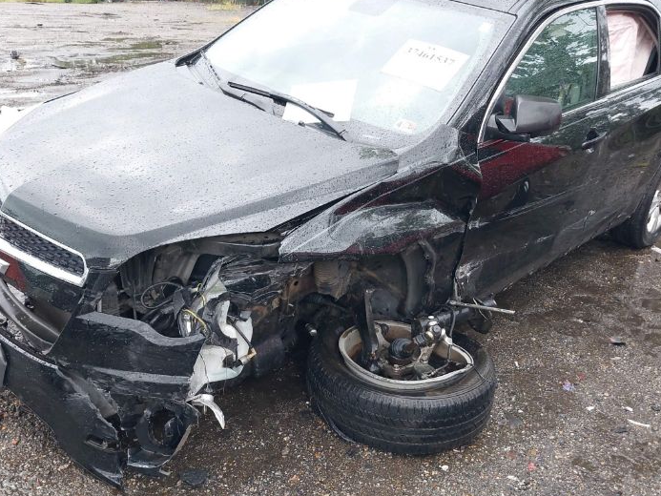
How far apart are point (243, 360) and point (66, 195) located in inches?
36.0

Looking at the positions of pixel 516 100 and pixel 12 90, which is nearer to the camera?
pixel 516 100

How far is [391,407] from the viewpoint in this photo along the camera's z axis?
9.28 feet

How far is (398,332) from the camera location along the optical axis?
3189 mm

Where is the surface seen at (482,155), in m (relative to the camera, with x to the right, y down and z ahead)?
(0.69, -0.42, 2.98)

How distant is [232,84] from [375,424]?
1.82 metres

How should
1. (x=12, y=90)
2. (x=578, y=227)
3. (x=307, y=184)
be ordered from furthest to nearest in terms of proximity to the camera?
(x=12, y=90) > (x=578, y=227) > (x=307, y=184)

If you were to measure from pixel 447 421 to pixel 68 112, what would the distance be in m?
2.30

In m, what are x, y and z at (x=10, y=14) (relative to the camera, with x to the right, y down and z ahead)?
(-8.86, -6.47, 17.87)

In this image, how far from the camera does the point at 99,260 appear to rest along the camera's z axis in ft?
7.13

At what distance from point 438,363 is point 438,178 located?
3.29 ft

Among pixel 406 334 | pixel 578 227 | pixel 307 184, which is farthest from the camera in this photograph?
pixel 578 227

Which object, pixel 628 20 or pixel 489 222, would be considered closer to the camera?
pixel 489 222

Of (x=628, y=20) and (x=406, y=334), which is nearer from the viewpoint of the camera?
(x=406, y=334)

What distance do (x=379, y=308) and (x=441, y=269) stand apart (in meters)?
0.34

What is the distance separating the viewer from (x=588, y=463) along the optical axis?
3.06m

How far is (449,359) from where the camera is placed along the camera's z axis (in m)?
3.21

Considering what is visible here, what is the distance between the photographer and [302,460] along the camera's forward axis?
2.88 metres

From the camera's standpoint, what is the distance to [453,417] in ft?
9.41

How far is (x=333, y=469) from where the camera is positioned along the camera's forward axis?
2.85m

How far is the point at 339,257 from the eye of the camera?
2503mm

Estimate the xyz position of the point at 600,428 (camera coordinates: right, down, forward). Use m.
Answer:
(1.34, 0.90, 3.31)

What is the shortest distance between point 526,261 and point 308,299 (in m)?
1.39
